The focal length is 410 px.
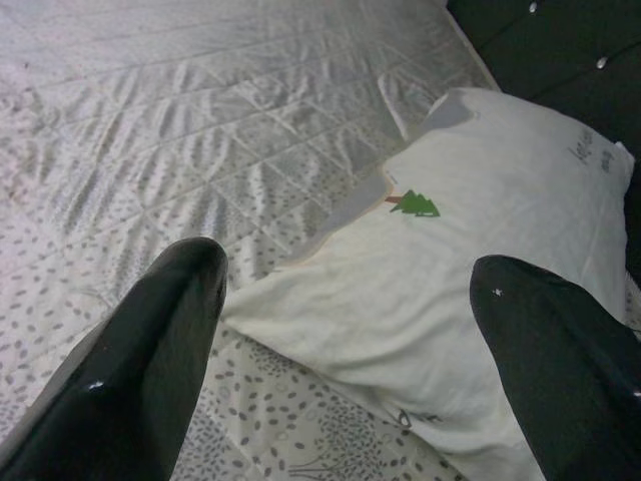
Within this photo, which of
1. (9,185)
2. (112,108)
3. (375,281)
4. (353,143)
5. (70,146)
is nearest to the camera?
(375,281)

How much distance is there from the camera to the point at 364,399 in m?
0.40

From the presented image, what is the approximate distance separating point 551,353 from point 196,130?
62.0 centimetres

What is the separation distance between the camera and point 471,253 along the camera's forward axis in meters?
0.37

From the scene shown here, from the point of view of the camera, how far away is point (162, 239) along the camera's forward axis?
0.48m

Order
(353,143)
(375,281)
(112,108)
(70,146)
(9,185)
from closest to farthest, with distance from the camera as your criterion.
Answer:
(375,281) → (9,185) → (70,146) → (112,108) → (353,143)

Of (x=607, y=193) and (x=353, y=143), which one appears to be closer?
(x=607, y=193)

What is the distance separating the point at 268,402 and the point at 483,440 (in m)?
0.19

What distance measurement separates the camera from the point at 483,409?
325 mm

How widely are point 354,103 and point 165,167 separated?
389mm

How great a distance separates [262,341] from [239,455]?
0.10m

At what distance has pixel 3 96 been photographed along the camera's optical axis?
56.0 cm

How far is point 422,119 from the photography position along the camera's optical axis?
0.81 meters

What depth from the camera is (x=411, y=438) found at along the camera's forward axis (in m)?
0.41

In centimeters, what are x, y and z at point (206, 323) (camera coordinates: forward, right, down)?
(8.9, -2.6, 1.8)

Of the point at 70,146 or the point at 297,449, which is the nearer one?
the point at 297,449

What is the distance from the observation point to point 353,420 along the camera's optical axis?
40.0 centimetres

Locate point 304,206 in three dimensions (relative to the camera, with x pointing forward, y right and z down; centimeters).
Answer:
(57.2, -3.1, -4.7)

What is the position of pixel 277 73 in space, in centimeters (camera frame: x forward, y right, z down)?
(77.9, -9.4, -31.7)

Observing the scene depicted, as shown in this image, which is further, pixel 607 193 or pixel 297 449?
pixel 607 193

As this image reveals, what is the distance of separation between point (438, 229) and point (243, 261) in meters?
0.23

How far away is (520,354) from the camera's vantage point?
8.3cm

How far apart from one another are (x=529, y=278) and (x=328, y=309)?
296 mm
